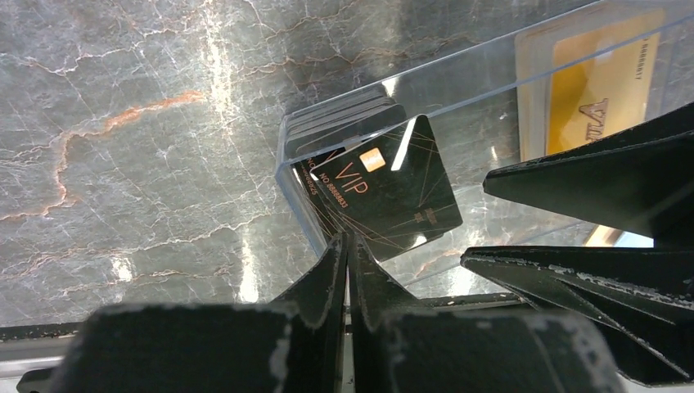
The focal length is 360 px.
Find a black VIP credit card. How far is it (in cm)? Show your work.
Position in the image: (381, 182)
Endpoints: (339, 218), (444, 169)
Apparent size = √((444 - 339)² + (218 - 169)²) = 116 px
Physical size ≈ 5.5 cm
Depth = focal length · physical size / apparent size = 360 · 5.5 / 116 = 17.1 cm
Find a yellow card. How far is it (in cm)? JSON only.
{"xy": [598, 96], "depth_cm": 18.0}
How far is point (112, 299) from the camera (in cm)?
24.7
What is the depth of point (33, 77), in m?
0.168
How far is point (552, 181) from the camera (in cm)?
15.4
